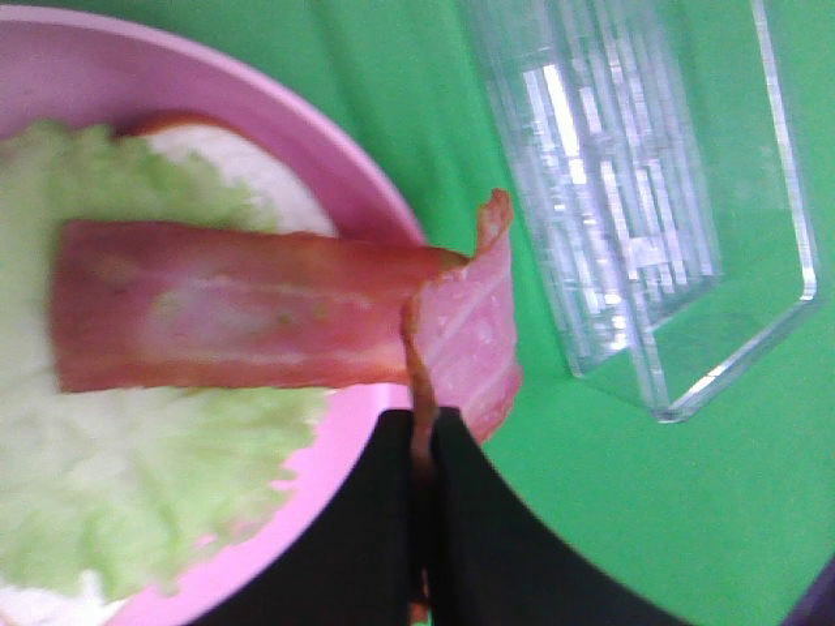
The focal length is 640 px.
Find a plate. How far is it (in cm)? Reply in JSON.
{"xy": [80, 68], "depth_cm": 15.8}
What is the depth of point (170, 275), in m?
0.16
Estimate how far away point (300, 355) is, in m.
0.18
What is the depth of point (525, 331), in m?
0.27
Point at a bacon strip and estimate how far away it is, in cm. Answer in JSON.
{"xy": [163, 303], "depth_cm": 16.0}
